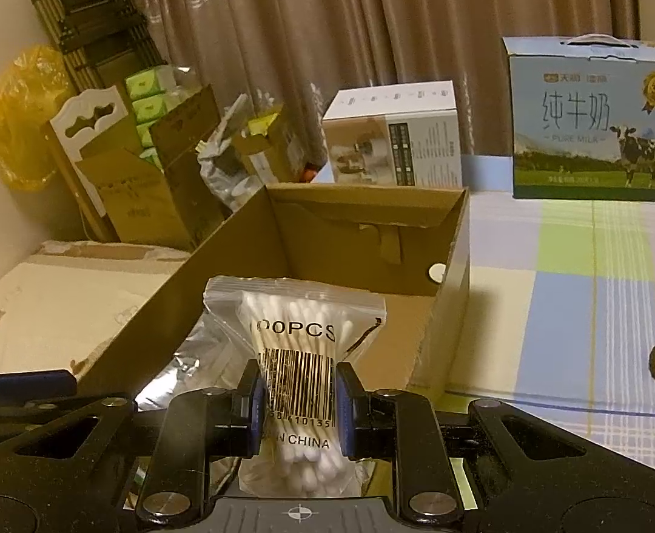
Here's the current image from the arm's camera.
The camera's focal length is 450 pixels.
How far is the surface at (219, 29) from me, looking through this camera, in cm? Approx. 156.7 centimetres
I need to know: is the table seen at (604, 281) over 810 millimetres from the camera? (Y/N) N
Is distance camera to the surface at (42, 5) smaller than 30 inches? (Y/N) N
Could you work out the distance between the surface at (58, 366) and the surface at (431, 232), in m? Approx. 0.917 metres
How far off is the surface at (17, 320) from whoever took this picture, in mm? Approx. 1106 millimetres
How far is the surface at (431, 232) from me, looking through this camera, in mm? Approx. 419 millimetres
